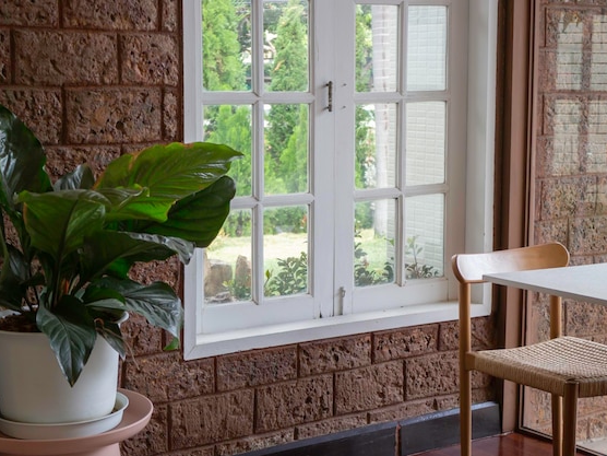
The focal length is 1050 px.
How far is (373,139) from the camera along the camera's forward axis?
375 cm

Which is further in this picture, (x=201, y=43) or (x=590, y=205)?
(x=590, y=205)

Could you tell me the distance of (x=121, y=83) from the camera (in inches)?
120

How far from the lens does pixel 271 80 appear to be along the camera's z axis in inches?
137

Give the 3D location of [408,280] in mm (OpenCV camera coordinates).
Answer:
(390, 194, 3877)

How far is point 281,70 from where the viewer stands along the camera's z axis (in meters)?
3.48

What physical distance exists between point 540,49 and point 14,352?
7.55 ft

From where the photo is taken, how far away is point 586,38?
12.7 feet

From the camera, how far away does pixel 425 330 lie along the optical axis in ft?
12.4

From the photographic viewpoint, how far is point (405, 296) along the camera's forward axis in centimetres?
384

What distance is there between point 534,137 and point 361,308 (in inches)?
35.4

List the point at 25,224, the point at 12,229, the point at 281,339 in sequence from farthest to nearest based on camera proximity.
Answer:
the point at 281,339, the point at 12,229, the point at 25,224

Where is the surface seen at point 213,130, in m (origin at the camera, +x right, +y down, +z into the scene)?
(-0.29, -0.31, 3.37)

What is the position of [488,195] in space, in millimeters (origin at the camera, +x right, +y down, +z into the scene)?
(684, -121, 3875)

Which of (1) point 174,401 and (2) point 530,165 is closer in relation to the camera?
(1) point 174,401

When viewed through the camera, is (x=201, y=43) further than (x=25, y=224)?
Yes

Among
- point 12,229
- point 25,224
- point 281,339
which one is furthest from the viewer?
point 281,339

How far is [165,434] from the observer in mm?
3252

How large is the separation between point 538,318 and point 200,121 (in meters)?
1.56

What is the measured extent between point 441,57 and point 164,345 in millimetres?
1497

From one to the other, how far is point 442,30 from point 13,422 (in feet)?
7.11

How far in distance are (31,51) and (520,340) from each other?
2107 mm

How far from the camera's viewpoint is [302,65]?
3.53 m
